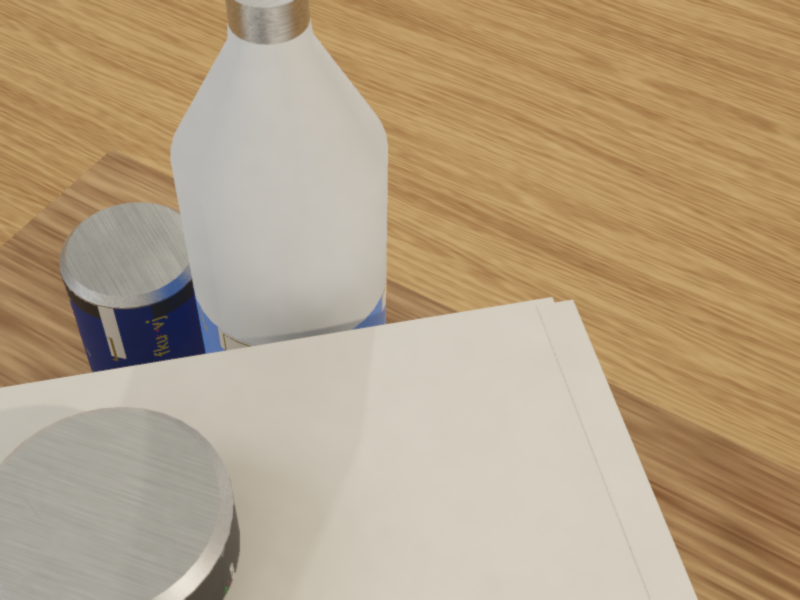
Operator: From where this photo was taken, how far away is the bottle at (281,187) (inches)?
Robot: It's roughly 17.2 inches from the lens.
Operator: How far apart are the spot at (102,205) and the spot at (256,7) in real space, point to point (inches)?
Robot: Looks like 15.8 inches.
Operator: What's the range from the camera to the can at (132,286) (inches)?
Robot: I'd say 22.9 inches.
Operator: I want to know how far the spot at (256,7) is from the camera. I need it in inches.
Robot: That's 15.7 inches.
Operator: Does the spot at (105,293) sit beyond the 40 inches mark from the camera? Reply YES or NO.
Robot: NO
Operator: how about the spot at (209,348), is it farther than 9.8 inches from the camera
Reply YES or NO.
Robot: YES
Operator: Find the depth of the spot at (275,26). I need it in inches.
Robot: Looks like 16.0 inches.
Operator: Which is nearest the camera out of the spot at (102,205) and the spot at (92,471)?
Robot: The spot at (92,471) is nearer the lens.
